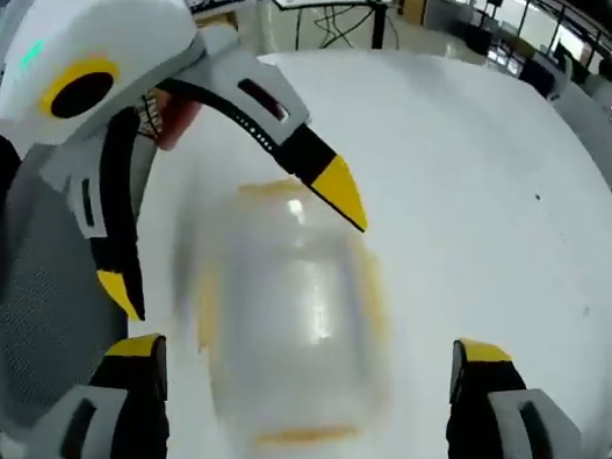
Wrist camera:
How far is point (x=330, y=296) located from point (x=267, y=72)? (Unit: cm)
approx. 18.5cm
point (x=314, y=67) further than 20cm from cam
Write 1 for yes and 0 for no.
1
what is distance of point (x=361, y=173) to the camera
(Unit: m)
approx. 0.285m
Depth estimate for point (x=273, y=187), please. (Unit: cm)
approx. 27.9cm
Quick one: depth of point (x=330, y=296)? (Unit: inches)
approx. 8.6in
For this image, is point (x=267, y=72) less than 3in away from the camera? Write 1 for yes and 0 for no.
0
